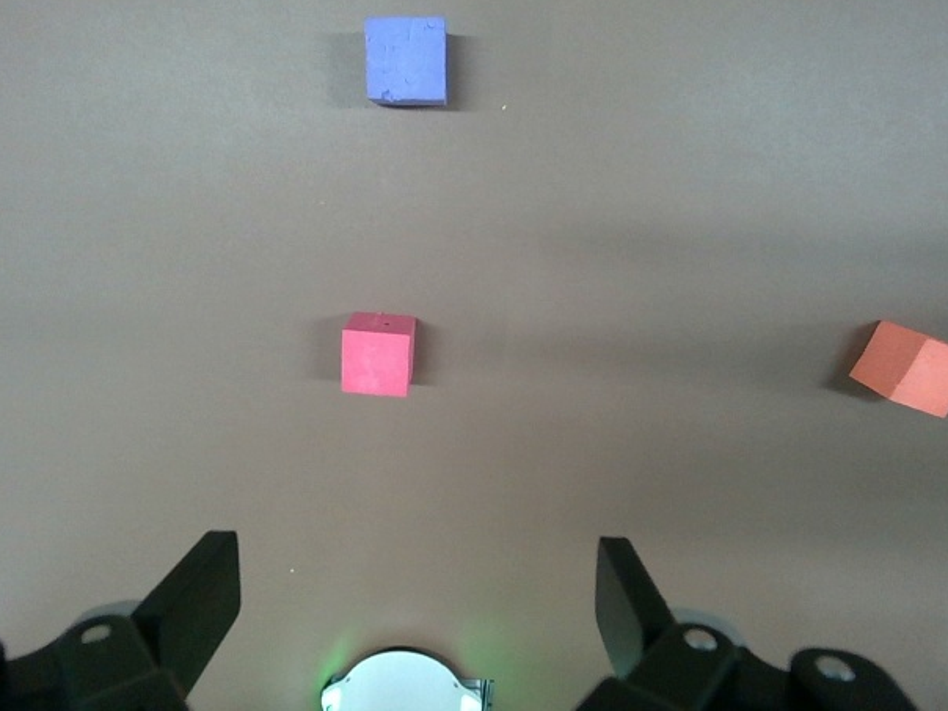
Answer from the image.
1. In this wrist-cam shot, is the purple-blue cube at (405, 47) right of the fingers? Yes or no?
no
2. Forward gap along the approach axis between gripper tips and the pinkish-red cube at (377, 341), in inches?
14.7
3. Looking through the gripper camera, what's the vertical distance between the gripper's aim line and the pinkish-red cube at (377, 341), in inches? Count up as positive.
1.2
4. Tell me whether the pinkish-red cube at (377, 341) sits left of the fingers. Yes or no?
yes
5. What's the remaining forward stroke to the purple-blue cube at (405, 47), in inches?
12.7
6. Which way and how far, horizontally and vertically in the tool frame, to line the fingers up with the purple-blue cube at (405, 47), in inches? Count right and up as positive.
(-1.2, 10.2)
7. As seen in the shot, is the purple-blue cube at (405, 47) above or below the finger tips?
above
